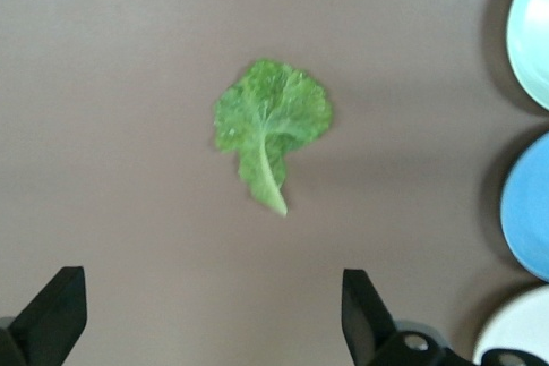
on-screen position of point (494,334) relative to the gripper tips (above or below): Below.
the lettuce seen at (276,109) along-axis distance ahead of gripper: 32.7 cm.
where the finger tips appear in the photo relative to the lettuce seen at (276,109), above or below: Below.
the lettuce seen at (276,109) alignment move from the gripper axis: 4.9 cm right / 5.5 cm up.
